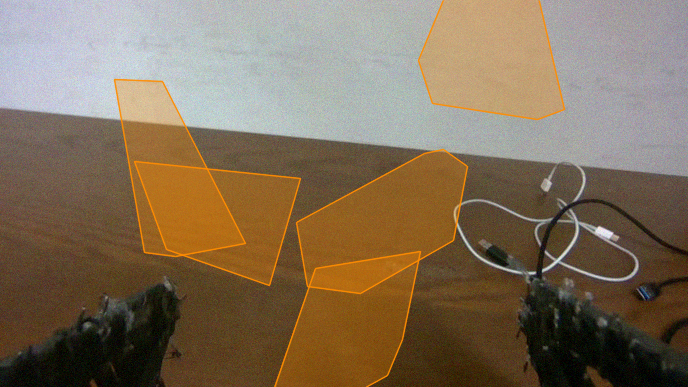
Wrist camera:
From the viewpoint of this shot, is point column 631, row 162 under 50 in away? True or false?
true
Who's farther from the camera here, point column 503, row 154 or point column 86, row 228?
point column 503, row 154
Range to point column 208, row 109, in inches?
24.8
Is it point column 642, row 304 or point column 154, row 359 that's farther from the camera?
point column 642, row 304
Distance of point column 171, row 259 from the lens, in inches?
13.8
